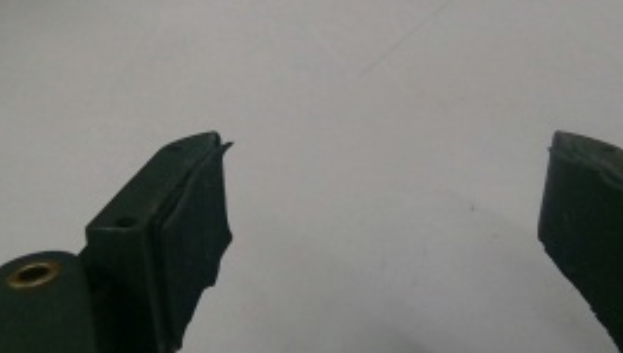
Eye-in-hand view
The point at column 527, row 276 is how far from the point at column 482, row 119 in centimetres?
6.8 cm
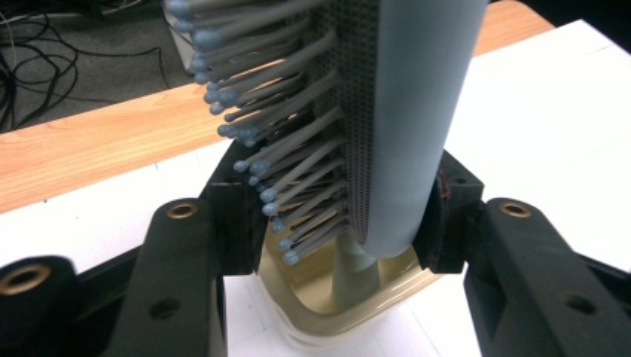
The point at column 599, row 201 is how far from the point at column 148, row 265 in centimetres?
34.2 cm
